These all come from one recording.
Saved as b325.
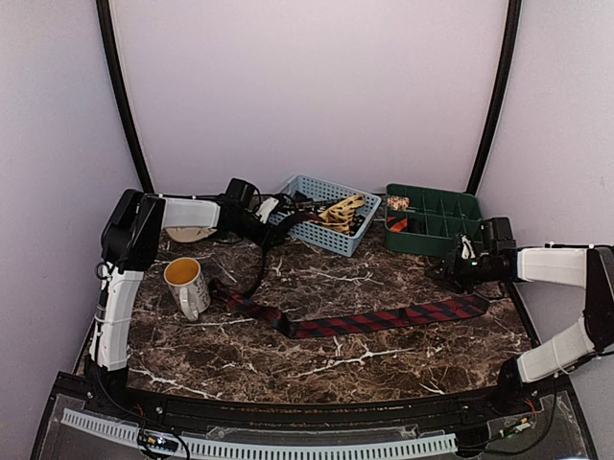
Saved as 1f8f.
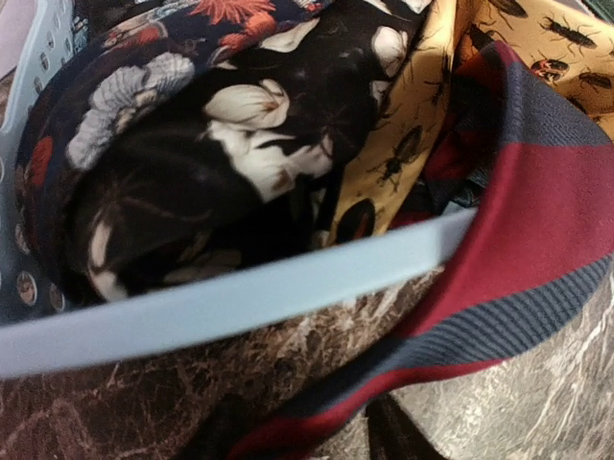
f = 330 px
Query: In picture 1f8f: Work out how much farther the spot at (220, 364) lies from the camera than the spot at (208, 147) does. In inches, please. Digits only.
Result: 1.9
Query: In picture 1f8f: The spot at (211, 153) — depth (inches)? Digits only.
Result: 2.3
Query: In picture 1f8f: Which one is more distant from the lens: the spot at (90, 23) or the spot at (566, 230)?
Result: spot at (90, 23)
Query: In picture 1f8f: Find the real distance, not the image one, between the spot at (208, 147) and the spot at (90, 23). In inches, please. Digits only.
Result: 5.3
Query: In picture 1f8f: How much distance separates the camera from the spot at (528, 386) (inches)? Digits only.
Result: 4.7
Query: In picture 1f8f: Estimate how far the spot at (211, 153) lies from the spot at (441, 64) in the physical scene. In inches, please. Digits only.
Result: 3.6
